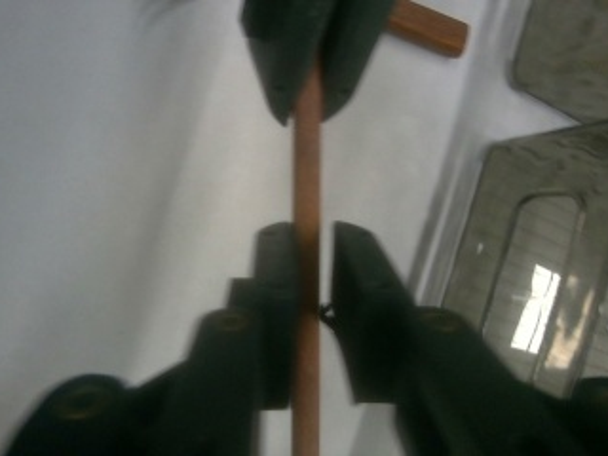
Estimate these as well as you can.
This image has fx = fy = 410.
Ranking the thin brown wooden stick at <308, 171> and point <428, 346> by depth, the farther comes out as the thin brown wooden stick at <308, 171>.
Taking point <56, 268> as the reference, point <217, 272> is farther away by 24mm.
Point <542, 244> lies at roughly 180mm from the camera.
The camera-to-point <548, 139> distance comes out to 195mm.
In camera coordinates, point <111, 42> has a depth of 156mm.
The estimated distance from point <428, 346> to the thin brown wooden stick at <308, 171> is 42mm.
